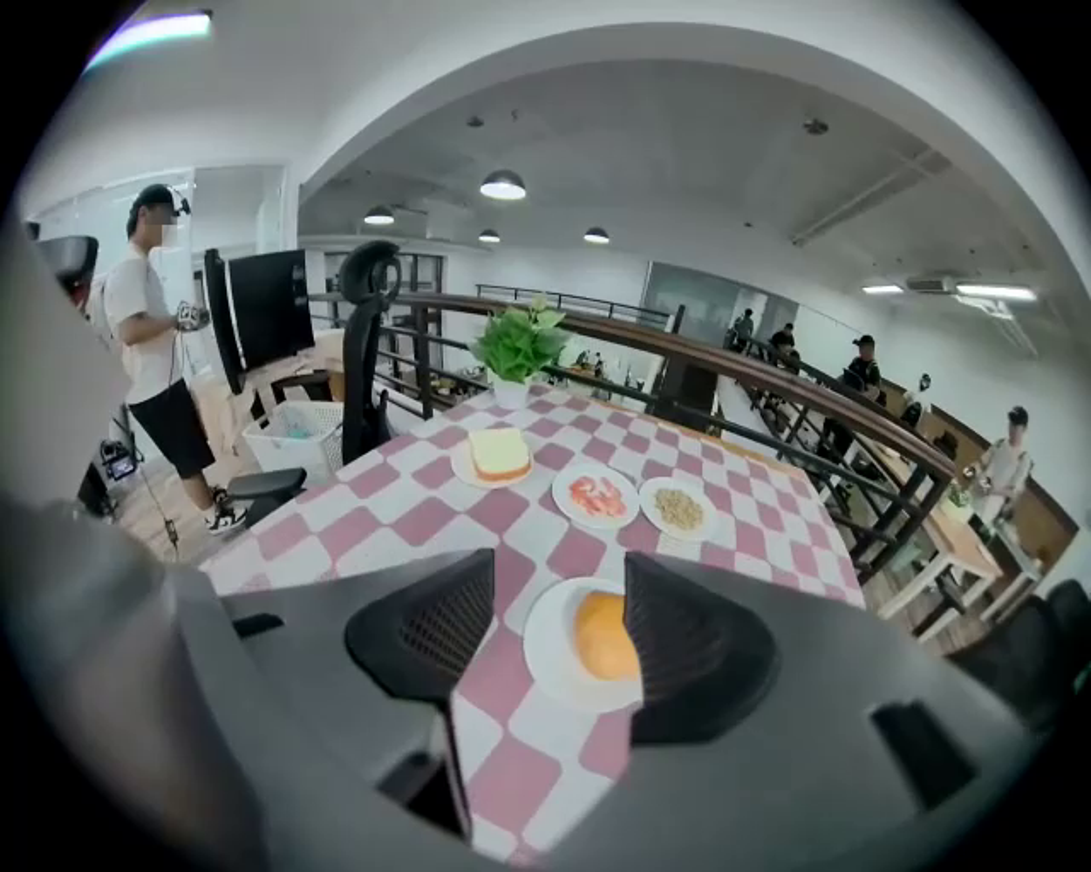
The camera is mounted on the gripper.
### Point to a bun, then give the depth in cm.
column 600, row 636, 20.3 cm

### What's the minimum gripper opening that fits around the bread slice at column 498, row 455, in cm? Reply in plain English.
The width across the bread slice at column 498, row 455 works out to 10.8 cm.

